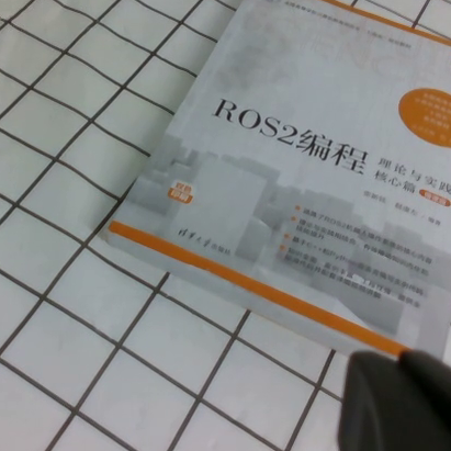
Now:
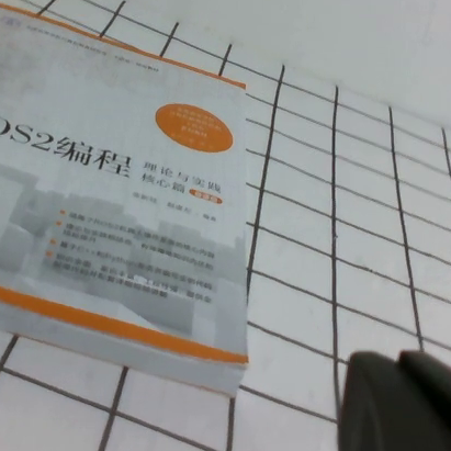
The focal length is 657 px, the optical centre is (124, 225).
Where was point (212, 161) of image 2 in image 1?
[449, 158]
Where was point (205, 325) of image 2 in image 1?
[410, 328]
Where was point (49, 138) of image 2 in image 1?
[294, 131]
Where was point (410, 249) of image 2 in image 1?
out of view
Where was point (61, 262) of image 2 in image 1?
[292, 256]
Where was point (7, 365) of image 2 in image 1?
[240, 335]
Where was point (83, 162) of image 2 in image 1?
[322, 157]
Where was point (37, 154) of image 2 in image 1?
[282, 148]
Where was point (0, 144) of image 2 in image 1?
[251, 138]
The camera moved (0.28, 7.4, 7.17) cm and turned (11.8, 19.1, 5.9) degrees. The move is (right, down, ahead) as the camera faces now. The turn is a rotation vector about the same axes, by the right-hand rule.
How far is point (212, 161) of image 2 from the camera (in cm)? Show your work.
Match in image 1: (449, 158)
Lens distortion: too large to triangulate
Depth ~ 39.3 cm
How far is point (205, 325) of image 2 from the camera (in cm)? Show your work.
Match in image 1: (410, 328)
Lens distortion: small
Without the rotation = (410, 328) rotated by (-11.8, -19.1, -5.9) degrees = (197, 440)
Parallax in y = 440 - 325 = 115 px
Pixels from centre = 440 - 225 = 215 px
Depth = (focal length * move down - pixels from centre * move ahead) / parallax = (657 * 7.4 - 215 * 7.17) / 115 = (4861.8 - 1541.55) / 115 = 3320.25 / 115 = 28.9 cm
